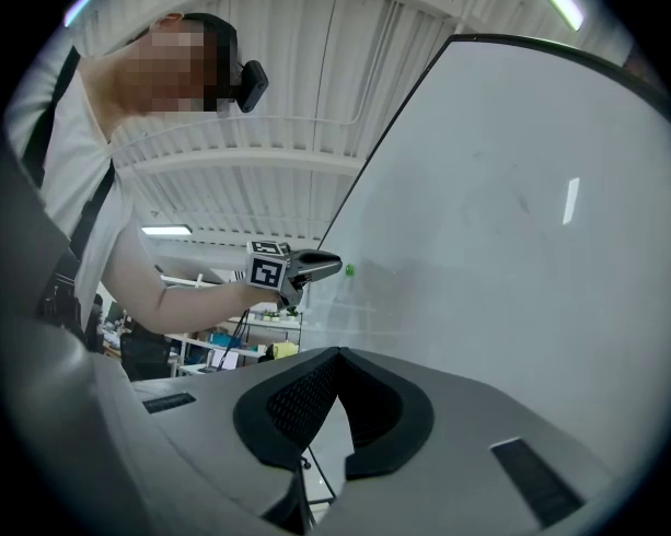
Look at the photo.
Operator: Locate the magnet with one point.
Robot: (350, 270)
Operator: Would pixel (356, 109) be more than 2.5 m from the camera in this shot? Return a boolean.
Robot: false
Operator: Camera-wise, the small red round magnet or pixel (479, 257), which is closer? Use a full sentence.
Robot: This image doesn't seem to have a small red round magnet in it.
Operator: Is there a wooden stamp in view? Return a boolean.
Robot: false
